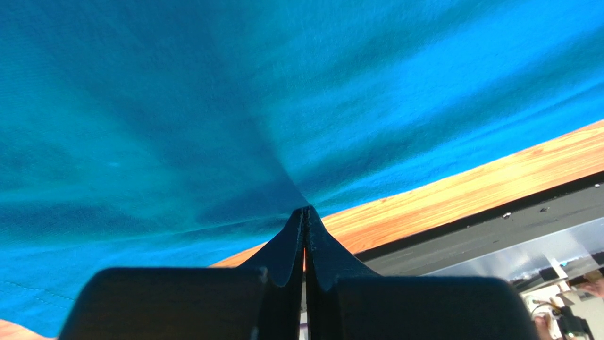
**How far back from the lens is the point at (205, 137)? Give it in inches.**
4 inches.

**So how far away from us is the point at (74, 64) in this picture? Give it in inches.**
3 inches.

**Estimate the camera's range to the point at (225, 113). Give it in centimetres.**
9 centimetres.

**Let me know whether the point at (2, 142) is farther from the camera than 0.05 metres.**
Yep.

